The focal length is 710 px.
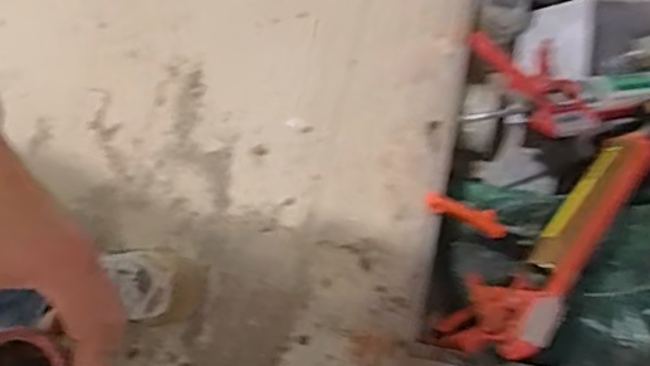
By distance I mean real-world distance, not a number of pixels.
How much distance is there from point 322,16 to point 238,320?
0.518 m

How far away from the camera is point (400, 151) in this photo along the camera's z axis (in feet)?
3.378

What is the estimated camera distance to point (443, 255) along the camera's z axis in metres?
0.934

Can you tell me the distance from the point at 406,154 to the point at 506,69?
0.210m

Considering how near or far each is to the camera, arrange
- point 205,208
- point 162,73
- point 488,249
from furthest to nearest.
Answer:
point 162,73
point 205,208
point 488,249

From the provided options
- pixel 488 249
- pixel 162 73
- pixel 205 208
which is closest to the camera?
pixel 488 249

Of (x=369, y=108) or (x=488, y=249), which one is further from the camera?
(x=369, y=108)

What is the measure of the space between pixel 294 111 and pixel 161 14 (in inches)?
12.03

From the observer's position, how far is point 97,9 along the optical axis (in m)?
1.203

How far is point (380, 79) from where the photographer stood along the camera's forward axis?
1.088m

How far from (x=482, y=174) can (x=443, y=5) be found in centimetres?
30.8

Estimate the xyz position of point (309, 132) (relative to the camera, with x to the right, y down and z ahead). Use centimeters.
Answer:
(-2.3, -7.6, 106.8)

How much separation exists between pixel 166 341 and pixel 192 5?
0.577 metres

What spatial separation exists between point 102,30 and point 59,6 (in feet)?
0.300

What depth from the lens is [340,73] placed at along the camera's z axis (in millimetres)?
1100

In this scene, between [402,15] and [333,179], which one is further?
[402,15]

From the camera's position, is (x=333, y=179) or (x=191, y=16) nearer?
(x=333, y=179)

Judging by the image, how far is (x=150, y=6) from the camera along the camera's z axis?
3.955ft

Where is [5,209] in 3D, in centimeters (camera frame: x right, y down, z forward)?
(-17.2, 1.4, 38.4)

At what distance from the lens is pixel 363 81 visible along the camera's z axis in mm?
1090

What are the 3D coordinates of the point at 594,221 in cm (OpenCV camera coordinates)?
(29.0, 4.2, 76.2)

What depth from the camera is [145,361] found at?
927 mm

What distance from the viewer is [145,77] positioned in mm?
1135
